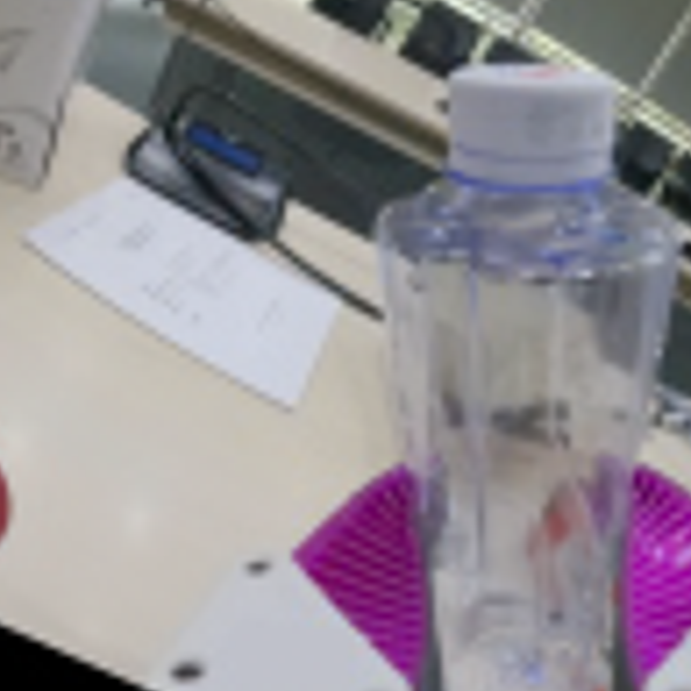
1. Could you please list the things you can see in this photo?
There is a clear bottle with a white cap, a sheet of paper, a dark object with a cable, part of a whitish object at the upper left, and magenta gripper fingers above a light tabletop.
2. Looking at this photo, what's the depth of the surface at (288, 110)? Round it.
About 7 ft
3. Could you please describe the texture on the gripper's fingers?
The fingers have rows of thin, parallel ridges.
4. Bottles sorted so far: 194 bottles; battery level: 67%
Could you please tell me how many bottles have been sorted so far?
So far, 194 bottles have been sorted.
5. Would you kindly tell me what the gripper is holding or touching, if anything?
A clear plastic bottle
